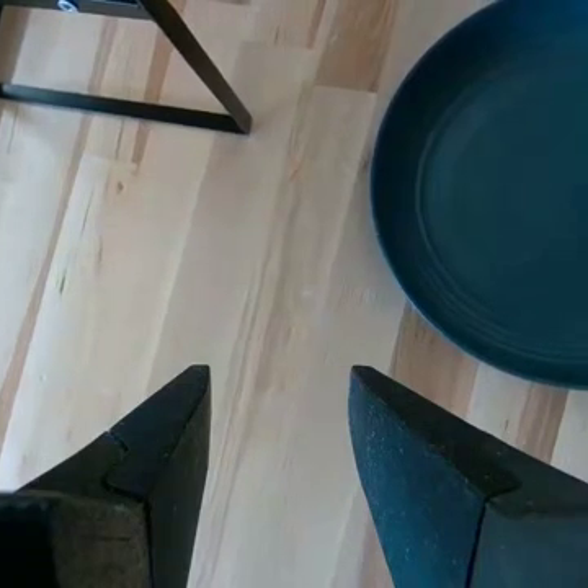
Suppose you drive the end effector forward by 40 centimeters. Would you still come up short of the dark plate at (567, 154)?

no

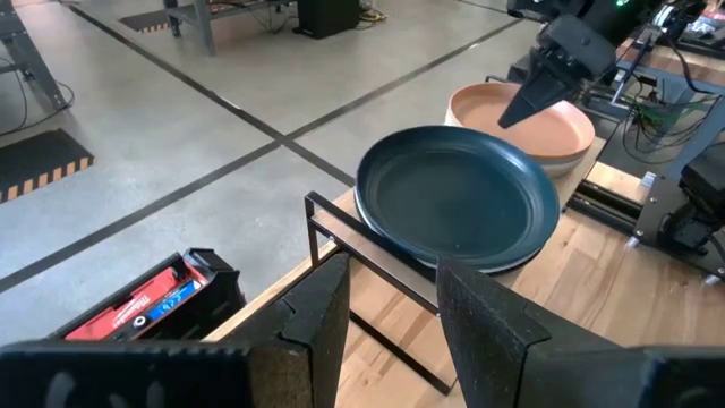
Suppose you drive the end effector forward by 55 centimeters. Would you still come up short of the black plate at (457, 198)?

no

